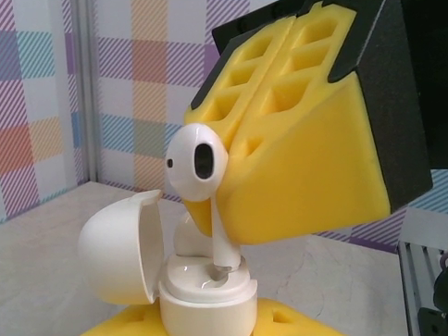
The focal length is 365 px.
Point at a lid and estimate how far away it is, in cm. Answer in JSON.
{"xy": [116, 246], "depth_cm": 6.6}
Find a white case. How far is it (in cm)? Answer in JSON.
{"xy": [205, 334], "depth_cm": 6.7}
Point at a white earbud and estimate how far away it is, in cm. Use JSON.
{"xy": [195, 161], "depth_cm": 6.7}
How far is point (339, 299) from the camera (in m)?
0.54
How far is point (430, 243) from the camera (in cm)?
69.9
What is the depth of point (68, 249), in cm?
62.3
